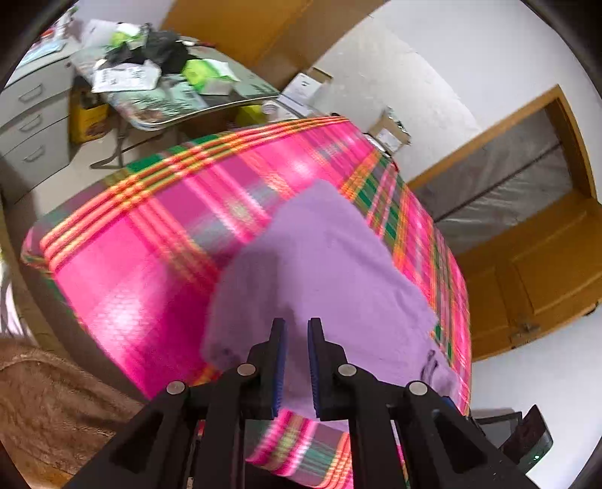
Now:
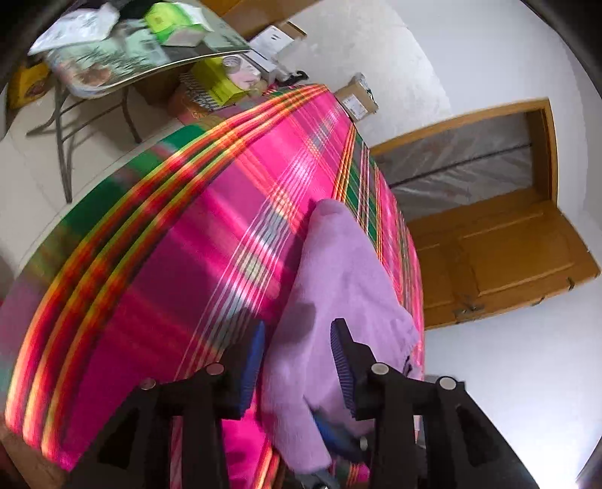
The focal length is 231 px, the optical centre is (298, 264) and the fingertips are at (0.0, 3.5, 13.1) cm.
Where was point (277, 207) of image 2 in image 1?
[271, 184]
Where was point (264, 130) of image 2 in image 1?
[269, 140]
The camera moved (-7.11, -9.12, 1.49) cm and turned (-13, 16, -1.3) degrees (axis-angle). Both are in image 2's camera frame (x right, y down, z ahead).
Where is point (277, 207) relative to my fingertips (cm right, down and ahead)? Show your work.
In image 1: (271, 184)
Lens distortion: small
With the camera's turn undone = (271, 184) rotated by (13, -16, 1.3) degrees = (196, 107)
Shift in y = 107 - 207 = -100 px
Pixels from centre = 107 - 264 = -157 px
Depth = (focal length × move down - pixels from centre × move ahead) / shift = (231 × (-9.12) - (-157) × 1.49) / (-100) = (-2106.72 - (-233.93)) / (-100) = -1872.79 / (-100) = 18.7 cm
Right of the camera ≈ -1.8 cm
Down from the camera ≈ -4.8 cm
Offset = (right, down, depth) - fingertips = (-1.8, -4.8, 18.7) - (0.0, 3.5, 13.1) = (-1.8, -8.3, 5.6) cm
If I closed now, would that point be between the fingertips? no
